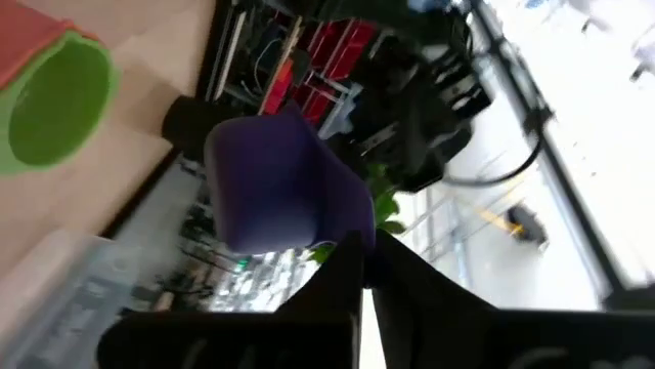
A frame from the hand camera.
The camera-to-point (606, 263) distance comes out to 1.25 m.
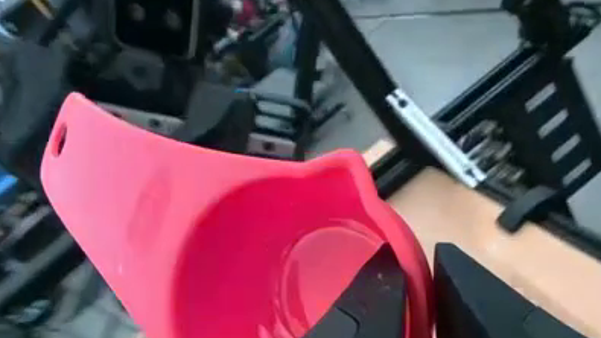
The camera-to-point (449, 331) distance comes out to 0.08 m.
